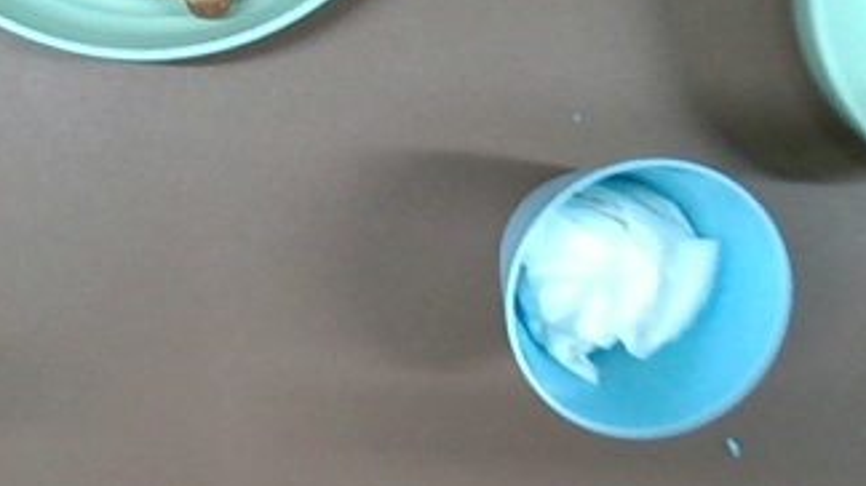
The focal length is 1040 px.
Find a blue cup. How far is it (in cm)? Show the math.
Pixel: (666, 393)
Endpoints: (507, 319), (790, 278)
Apparent span = √((790 - 507)² + (319 - 278)²) = 286 px
Actual span ≈ 8.4 cm
Distance from the camera = focal length · actual span / apparent span = 1040 · 8.4 / 286 = 30.5 cm
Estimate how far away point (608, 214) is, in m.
0.32
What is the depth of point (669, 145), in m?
0.35
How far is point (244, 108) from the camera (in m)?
0.35
